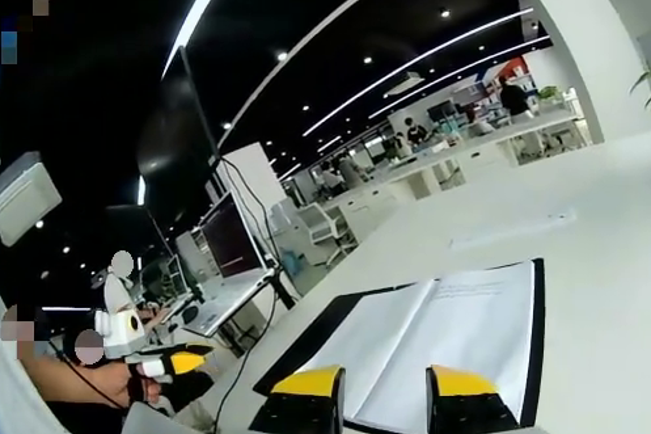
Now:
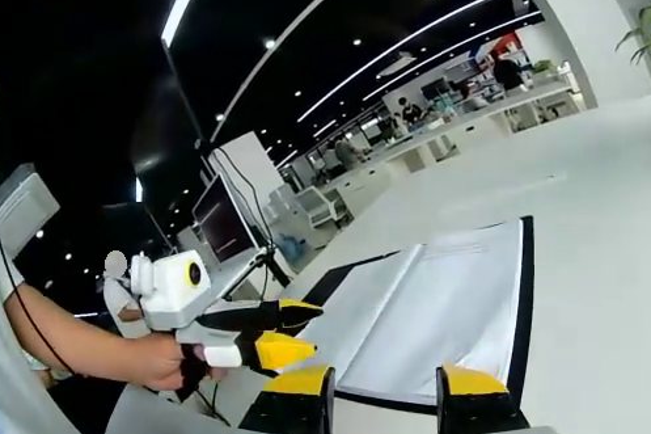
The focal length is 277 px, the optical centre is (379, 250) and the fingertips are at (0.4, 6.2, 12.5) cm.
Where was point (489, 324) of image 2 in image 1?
[503, 368]
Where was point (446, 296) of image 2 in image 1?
[461, 338]
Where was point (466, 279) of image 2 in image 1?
[482, 322]
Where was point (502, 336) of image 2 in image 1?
[516, 379]
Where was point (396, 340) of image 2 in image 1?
[412, 378]
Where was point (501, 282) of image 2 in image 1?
[514, 326]
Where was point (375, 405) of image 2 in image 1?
out of view
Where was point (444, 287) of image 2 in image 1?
[460, 328]
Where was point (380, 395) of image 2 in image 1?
[395, 429]
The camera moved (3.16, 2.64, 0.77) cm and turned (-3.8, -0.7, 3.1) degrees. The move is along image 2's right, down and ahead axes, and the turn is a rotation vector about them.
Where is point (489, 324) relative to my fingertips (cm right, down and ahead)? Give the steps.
In image 1: (503, 368)
Lens distortion: too large to triangulate
Depth by eye ≈ 24.6 cm
Right of the camera ≈ 10.5 cm
Down from the camera ≈ 7.2 cm
From the fingertips = (right, down, depth) - fingertips = (10.5, 7.2, 24.6) - (0.4, 6.2, 12.5) = (10.1, 1.0, 12.1) cm
Between the fingers? no
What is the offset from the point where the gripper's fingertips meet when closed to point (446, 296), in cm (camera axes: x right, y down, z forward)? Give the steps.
In image 1: (461, 338)
Lens distortion: too large to triangulate
Depth by eye ≈ 32.6 cm
Right of the camera ≈ 8.0 cm
Down from the camera ≈ 5.7 cm
From the fingertips = (right, down, depth) - fingertips = (8.0, 5.7, 32.6) - (0.4, 6.2, 12.5) = (7.6, -0.5, 20.1) cm
Between the fingers? no
